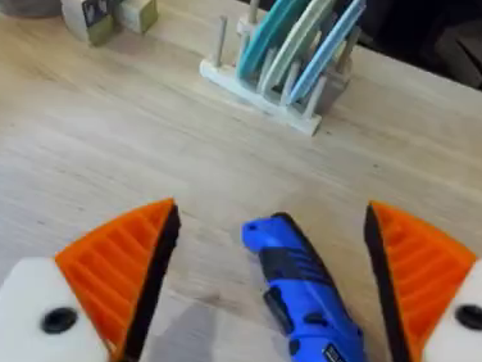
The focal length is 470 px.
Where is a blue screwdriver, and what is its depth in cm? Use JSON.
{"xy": [308, 326], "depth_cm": 33.0}
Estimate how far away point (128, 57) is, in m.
0.46
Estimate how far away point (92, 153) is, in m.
0.41
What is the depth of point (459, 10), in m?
1.83
